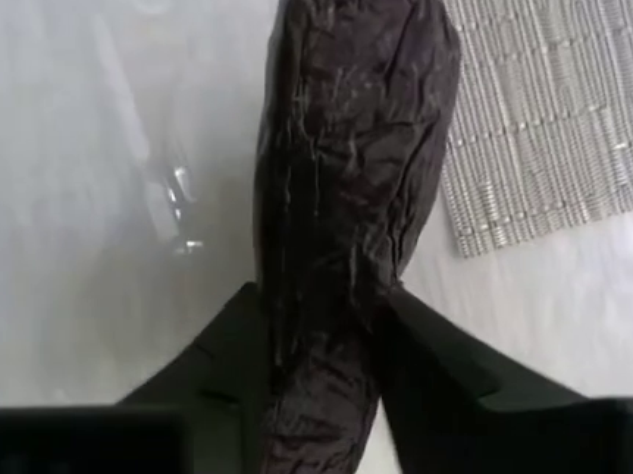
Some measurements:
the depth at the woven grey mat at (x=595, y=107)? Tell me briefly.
139 millimetres.
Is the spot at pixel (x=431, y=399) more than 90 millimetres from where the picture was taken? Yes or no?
no
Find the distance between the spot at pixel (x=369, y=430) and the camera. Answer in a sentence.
That's 96 millimetres.
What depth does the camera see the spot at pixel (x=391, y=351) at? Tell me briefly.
Around 87 millimetres.
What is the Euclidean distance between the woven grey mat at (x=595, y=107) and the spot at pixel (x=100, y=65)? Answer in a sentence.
The distance is about 137 millimetres.
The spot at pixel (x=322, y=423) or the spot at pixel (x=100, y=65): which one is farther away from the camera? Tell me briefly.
The spot at pixel (x=100, y=65), by depth.
